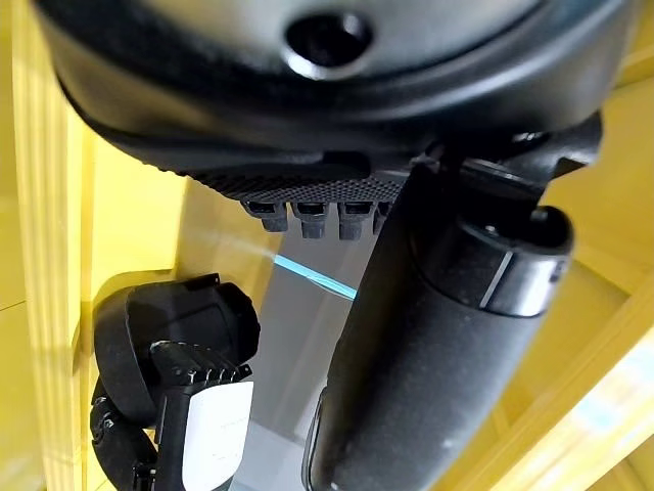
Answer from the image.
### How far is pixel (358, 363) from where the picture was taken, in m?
roughly 0.075 metres

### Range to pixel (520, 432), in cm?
roughly 21.4 centimetres

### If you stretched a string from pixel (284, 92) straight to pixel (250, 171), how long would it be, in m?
roughly 0.026 metres

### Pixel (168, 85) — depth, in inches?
roughly 1.9 inches

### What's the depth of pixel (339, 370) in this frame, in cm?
roughly 8.2 centimetres

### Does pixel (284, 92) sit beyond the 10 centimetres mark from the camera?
no

